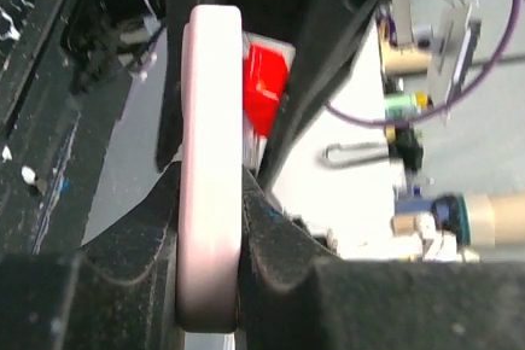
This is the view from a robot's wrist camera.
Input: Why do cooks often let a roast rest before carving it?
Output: So it keeps more of its juices
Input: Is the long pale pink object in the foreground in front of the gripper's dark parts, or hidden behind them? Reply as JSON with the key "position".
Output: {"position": "in front"}
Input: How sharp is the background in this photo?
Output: Blurry and out of focus
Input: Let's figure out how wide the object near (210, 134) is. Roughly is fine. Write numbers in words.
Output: one centimetre
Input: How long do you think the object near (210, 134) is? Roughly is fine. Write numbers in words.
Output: seven centimetres
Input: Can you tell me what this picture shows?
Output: A close-up of dark gripper parts with a long pale pink object in front of them, and a blurry, cluttered work area with a white surface, a red item and a purple cable behind.
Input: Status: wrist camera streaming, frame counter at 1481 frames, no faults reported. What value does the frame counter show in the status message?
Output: The frame counter shows 1481 frames.
